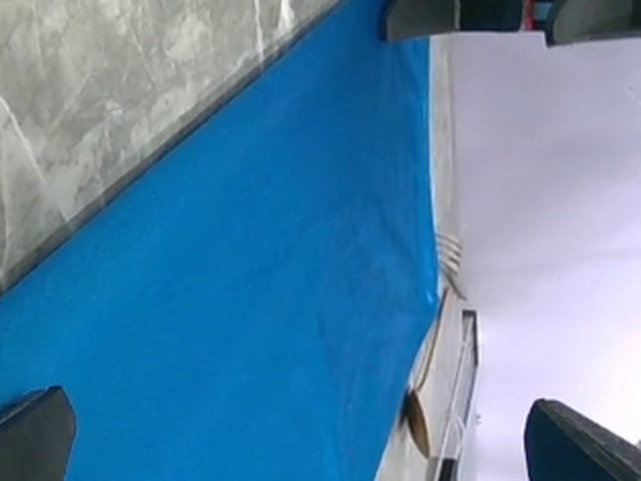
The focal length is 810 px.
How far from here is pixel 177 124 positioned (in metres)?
0.211

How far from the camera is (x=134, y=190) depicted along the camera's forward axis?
188mm

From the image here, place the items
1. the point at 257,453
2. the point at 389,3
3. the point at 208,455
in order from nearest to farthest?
1. the point at 208,455
2. the point at 257,453
3. the point at 389,3

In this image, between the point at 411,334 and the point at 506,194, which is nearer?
the point at 411,334

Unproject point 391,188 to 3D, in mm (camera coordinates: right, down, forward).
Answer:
(39, -28, 450)

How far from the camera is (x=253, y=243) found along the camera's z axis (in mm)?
258

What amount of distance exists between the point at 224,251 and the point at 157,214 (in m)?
0.042

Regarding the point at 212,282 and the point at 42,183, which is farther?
the point at 212,282

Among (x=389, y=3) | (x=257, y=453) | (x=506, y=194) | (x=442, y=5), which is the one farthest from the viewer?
(x=506, y=194)

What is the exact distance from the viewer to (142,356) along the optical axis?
0.632 feet

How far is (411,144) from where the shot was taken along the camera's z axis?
49.3 centimetres

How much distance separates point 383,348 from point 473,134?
0.339m

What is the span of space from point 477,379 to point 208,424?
2.265 feet

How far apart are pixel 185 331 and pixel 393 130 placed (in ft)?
0.856

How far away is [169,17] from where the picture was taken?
0.207m

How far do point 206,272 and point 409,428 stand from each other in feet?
1.025

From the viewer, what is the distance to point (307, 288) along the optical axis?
314mm

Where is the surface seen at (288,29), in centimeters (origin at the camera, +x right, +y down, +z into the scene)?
(-1.1, -7.3, 28.9)

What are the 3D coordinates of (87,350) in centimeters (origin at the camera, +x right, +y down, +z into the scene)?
(-4.9, 2.3, 16.9)

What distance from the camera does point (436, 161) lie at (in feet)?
1.990

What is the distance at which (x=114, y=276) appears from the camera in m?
0.179

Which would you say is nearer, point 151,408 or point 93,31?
point 93,31

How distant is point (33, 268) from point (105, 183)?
3.1cm
